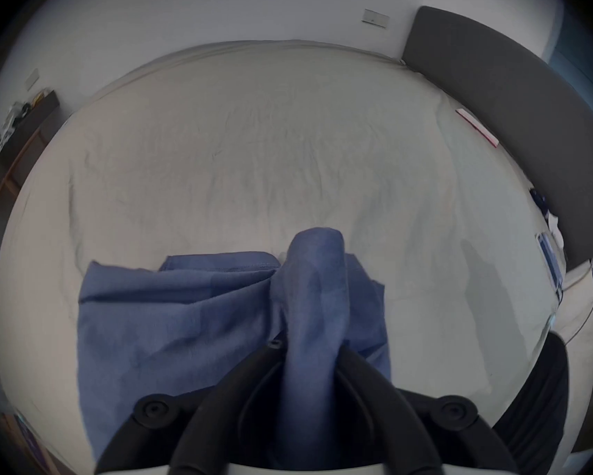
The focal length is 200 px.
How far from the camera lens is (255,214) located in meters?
0.185

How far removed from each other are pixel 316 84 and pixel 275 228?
1.282ft

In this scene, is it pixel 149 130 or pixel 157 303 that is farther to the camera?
pixel 149 130

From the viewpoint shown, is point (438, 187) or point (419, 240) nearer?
point (419, 240)

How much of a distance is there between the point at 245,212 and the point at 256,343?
0.118 m

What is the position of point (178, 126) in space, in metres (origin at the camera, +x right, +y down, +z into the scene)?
(-0.194, -0.183, 0.254)

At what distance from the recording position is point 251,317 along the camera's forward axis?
0.451 feet

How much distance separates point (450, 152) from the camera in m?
0.297

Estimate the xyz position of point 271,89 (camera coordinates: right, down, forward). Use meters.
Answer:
(-0.054, -0.301, 0.328)

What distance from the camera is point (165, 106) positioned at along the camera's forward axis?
294 millimetres

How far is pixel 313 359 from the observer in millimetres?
75

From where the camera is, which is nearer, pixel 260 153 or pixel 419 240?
pixel 419 240

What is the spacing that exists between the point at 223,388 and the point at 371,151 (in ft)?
0.969

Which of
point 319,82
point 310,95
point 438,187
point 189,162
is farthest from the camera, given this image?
point 319,82

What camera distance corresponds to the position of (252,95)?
310 mm

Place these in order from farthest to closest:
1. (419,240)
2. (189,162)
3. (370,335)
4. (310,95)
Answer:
(310,95)
(189,162)
(419,240)
(370,335)

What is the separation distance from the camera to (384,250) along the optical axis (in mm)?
180

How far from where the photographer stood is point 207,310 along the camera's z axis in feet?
0.429

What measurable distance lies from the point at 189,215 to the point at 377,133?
29.8 cm

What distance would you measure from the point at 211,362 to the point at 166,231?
5.02 inches

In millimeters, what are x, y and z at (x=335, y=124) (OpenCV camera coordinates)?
(60, -180, 276)

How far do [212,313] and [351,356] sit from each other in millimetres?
104

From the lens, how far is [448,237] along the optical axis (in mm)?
197
